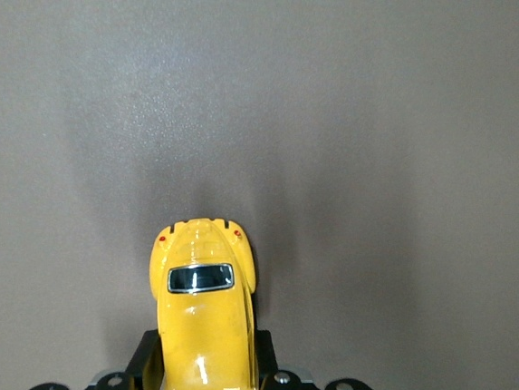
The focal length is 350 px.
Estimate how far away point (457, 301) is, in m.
0.175
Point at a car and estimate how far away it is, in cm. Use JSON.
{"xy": [202, 269], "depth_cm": 14.1}
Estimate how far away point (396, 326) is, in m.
0.176
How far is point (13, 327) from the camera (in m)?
0.174
